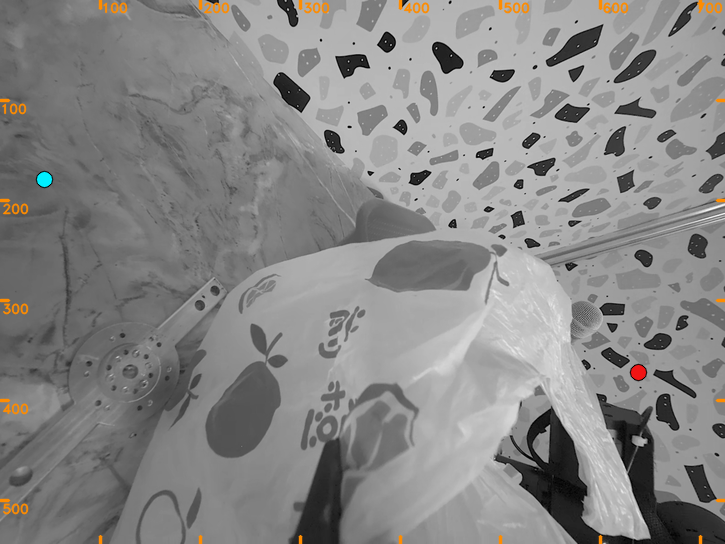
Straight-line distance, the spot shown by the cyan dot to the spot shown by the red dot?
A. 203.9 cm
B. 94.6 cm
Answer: B.
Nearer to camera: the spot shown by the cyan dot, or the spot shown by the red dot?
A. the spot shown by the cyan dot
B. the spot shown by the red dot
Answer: A.
